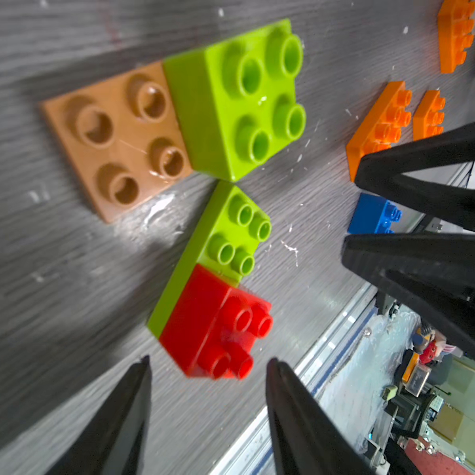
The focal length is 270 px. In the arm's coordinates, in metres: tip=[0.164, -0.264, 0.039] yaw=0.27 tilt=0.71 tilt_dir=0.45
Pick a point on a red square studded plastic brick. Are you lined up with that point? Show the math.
Red square studded plastic brick: at (212, 329)
Going straight down, the gripper lands at: (164, 338)
Offset right in the image ≈ 0.001 m
Offset up in the image ≈ 0.023 m
Image right, in the arm's axes = (cos(yaw), sin(yaw)) = (cos(0.27), sin(0.27)) = (0.964, 0.267)
Image up, in the arm's axes = (-sin(yaw), cos(yaw)) = (-0.267, 0.964)
Move = offset right × image right + offset up × image up = 0.001 × (0.964, 0.267) + 0.023 × (-0.267, 0.964) = (-0.005, 0.022) m
Target = tip + move = (0.164, -0.264) + (-0.005, 0.022) = (0.159, -0.242) m
Length of the move = √((-0.005)² + 0.022²) = 0.023 m
Lined up (within 0.02 m)? 0.023 ≥ 0.02, so no
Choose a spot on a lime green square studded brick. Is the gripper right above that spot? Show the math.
Lime green square studded brick: at (238, 97)
Going straight down, the gripper lands at: (164, 338)
Offset right in the image ≈ 0.007 m
Offset up in the image ≈ 0.086 m
Image right, in the arm's axes = (cos(yaw), sin(yaw)) = (cos(0.27), sin(0.27)) = (0.964, 0.267)
Image up, in the arm's axes = (-sin(yaw), cos(yaw)) = (-0.267, 0.964)
Move = offset right × image right + offset up × image up = 0.007 × (0.964, 0.267) + 0.086 × (-0.267, 0.964) = (-0.016, 0.085) m
Target = tip + move = (0.164, -0.264) + (-0.016, 0.085) = (0.148, -0.179) m
Length of the move = √((-0.016)² + 0.085²) = 0.086 m
Lined up (within 0.02 m)? 0.086 ≥ 0.02, so no
